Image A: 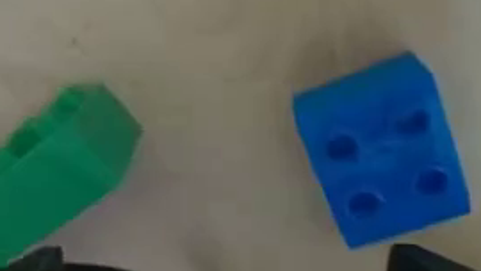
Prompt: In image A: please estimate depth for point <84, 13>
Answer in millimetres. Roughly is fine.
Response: Maybe 149 mm.

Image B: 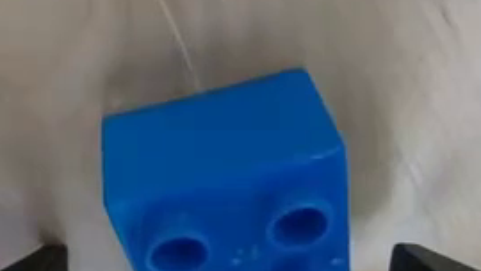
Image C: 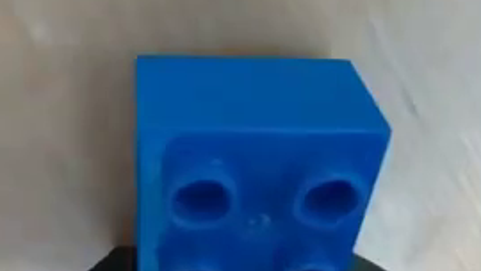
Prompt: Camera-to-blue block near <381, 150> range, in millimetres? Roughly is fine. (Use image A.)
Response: Close to 145 mm.

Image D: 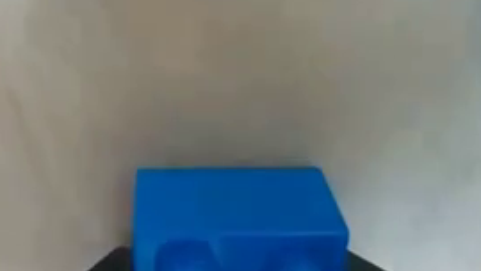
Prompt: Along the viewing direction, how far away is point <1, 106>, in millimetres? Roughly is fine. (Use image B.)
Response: Maybe 83 mm.

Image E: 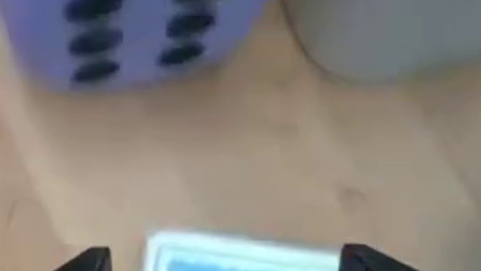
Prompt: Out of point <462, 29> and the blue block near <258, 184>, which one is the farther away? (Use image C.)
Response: Point <462, 29>, by depth.

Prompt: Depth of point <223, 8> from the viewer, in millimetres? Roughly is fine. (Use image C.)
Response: The camera is 86 mm from point <223, 8>.

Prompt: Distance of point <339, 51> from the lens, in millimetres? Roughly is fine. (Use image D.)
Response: Around 99 mm.

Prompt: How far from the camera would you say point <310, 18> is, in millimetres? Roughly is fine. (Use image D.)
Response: Somewhere near 96 mm.

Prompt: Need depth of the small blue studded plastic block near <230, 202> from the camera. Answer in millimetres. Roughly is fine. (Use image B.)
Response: 79 mm from the camera.

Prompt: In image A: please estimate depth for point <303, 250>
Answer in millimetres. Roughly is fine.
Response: About 178 mm.

